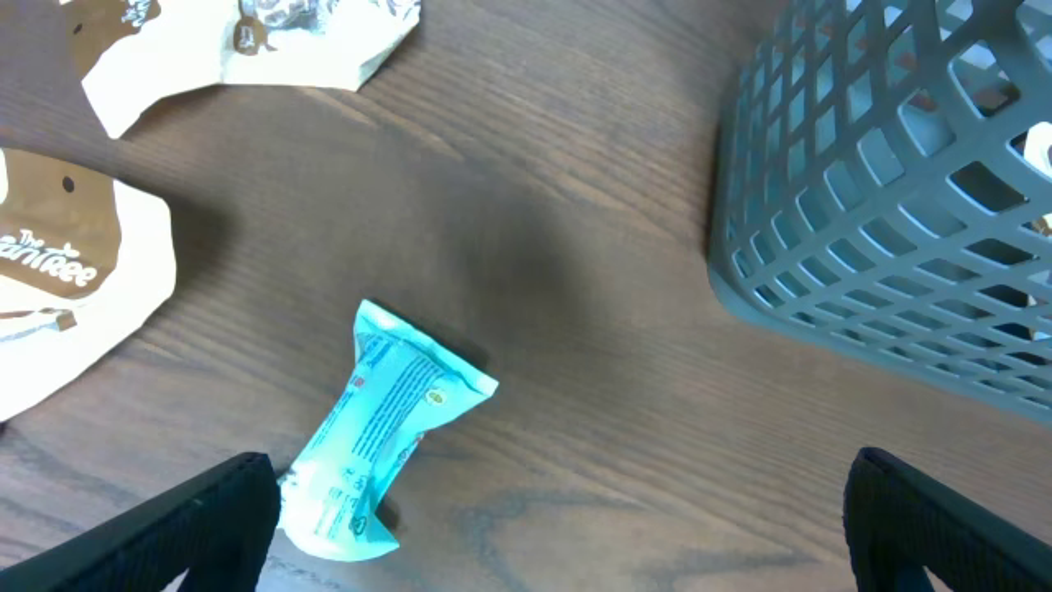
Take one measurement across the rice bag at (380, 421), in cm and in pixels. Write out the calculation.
Actual size ≈ 11.2 cm
Edges: (302, 548), (432, 340)
Size in pixels = √((432 − 302)² + (548 − 340)²) = 245 px
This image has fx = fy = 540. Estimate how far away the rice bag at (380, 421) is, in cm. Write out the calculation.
Distance = focal length × actual size / size in pixels = 540 × 11.2 / 245 = 24.7 cm
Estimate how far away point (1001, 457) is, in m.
0.383
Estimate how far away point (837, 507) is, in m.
0.336
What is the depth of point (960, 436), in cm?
38.1
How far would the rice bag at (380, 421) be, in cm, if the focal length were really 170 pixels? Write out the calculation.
Distance = focal length × actual size / size in pixels = 170 × 11.2 / 245 = 7.8 cm
